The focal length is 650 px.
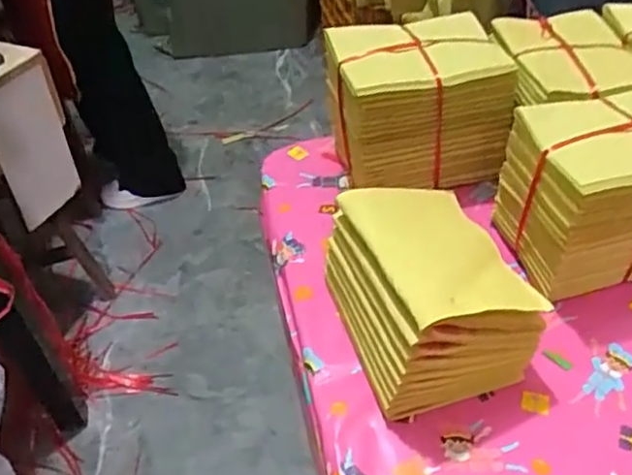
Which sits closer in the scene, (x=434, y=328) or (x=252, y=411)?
(x=434, y=328)

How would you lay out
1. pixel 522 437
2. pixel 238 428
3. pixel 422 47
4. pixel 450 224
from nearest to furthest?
1. pixel 522 437
2. pixel 450 224
3. pixel 422 47
4. pixel 238 428

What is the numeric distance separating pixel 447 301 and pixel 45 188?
1.22 meters

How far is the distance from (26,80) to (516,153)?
1101mm

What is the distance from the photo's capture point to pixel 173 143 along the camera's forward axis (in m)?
2.09

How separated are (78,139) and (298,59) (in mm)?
780

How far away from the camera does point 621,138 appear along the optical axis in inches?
20.28

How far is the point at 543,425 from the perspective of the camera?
480 millimetres

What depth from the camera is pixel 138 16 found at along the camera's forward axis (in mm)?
2533

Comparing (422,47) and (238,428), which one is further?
(238,428)

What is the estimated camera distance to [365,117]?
0.61 meters

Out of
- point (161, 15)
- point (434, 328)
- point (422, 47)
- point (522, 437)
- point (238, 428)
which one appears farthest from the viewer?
point (161, 15)

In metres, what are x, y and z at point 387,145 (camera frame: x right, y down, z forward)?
(0.071, -0.090, 0.637)

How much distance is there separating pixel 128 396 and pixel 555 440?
1126mm

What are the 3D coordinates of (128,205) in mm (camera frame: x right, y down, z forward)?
(-537, -89, 1902)

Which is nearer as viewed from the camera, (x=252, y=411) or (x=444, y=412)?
(x=444, y=412)

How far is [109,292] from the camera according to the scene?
1665mm

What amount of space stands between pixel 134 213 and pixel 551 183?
1.55 metres

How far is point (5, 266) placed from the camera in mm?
1180

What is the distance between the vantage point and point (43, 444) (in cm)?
138.8

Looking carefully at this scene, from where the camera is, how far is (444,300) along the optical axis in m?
0.44

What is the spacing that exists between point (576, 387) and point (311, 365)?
21.4 centimetres

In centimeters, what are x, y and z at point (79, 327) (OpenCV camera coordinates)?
(-55.7, 21.4, 156.2)
